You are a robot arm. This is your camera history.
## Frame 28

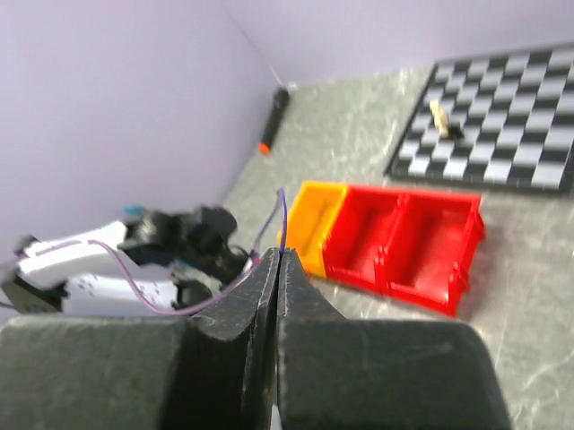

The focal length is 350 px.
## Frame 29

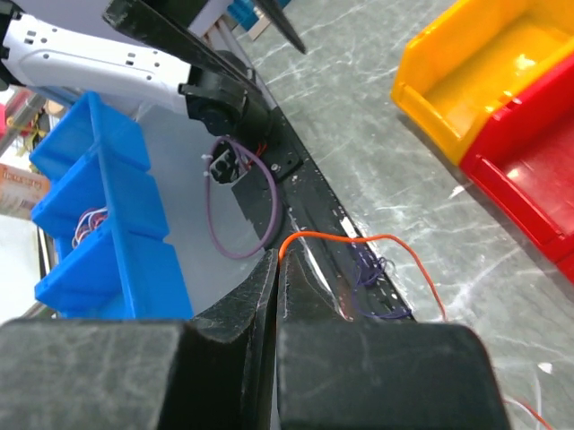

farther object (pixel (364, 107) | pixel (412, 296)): Pixel (364, 107).
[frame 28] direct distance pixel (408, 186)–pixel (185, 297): 502 mm.
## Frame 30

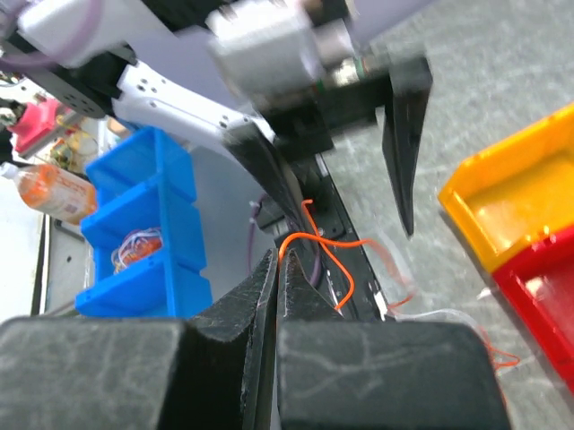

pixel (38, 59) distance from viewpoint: 354 mm.
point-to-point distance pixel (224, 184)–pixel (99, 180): 287 mm.
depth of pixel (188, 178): 709 mm.
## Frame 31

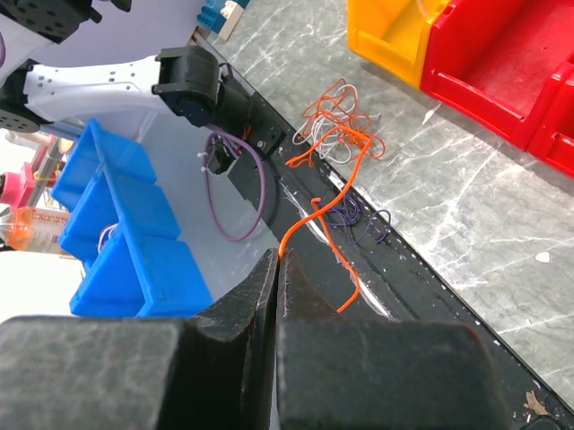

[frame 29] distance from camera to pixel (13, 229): 2322 mm.
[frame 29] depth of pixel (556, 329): 301 mm.
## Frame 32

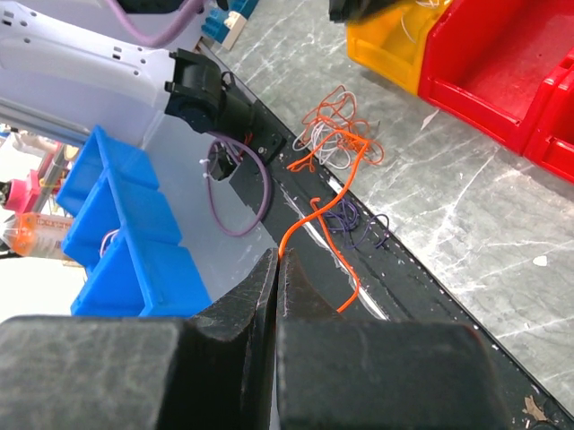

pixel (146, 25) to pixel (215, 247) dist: 463 mm.
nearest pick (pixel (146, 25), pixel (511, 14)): Pixel (511, 14).
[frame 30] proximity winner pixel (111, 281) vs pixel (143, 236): Pixel (111, 281).
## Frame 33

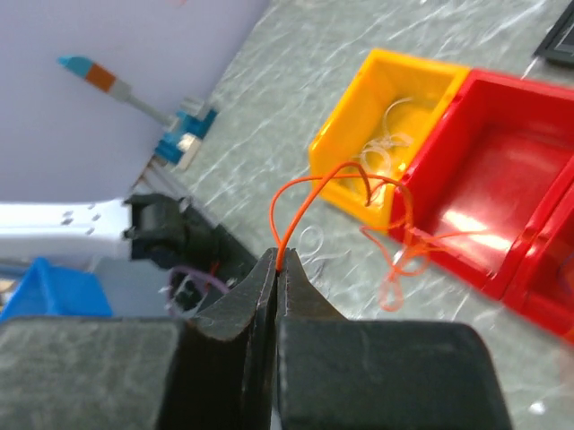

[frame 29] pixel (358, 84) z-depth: 477 mm.
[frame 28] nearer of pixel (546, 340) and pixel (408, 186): Pixel (546, 340).
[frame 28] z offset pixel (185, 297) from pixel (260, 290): 613 mm.
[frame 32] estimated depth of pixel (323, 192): 450 mm.
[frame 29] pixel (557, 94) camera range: 301 mm.
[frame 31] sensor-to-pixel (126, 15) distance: 649 mm.
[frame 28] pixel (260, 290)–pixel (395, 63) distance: 938 mm.
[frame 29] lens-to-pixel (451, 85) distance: 407 mm.
